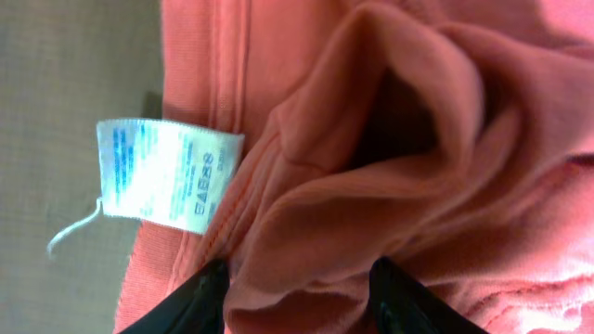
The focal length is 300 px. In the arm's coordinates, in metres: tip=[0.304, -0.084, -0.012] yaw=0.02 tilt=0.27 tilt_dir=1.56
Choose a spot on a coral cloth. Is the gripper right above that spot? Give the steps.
Coral cloth: at (406, 103)
Spot straight below the gripper: (296, 274)
Offset right in the image ≈ 0.030 m
Offset up in the image ≈ 0.053 m
Image right, in the arm's axes = (cos(yaw), sin(yaw)) = (cos(0.02), sin(0.02)) = (1.000, 0.020)
Image up, in the arm's axes = (-sin(yaw), cos(yaw)) = (-0.020, 1.000)
Move = offset right × image right + offset up × image up = 0.030 × (1.000, 0.020) + 0.053 × (-0.020, 1.000) = (0.029, 0.054) m
Target = tip + move = (0.304, -0.084) + (0.029, 0.054) = (0.333, -0.030) m
Distance to move = √(0.029² + 0.054²) = 0.061 m
Lined up (within 0.02 m)? 0.061 ≥ 0.02, so no
